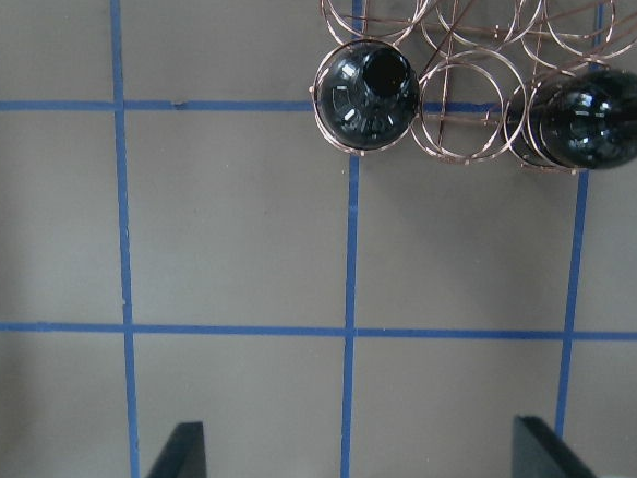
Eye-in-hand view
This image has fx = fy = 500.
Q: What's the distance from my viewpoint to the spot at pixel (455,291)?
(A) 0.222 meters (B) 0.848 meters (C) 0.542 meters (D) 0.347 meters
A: (C) 0.542 meters
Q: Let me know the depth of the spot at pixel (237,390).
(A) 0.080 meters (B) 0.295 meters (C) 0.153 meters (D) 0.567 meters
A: (D) 0.567 meters
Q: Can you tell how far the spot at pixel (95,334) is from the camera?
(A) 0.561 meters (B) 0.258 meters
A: (A) 0.561 meters
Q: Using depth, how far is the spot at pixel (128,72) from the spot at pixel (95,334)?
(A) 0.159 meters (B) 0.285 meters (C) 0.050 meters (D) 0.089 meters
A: (B) 0.285 meters
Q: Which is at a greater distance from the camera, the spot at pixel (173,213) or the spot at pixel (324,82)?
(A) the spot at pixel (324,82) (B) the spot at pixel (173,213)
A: (B) the spot at pixel (173,213)
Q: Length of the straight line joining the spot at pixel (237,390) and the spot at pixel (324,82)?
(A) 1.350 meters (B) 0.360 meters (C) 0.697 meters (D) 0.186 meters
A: (B) 0.360 meters
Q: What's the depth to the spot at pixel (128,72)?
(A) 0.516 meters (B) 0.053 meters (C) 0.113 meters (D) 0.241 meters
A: (A) 0.516 meters
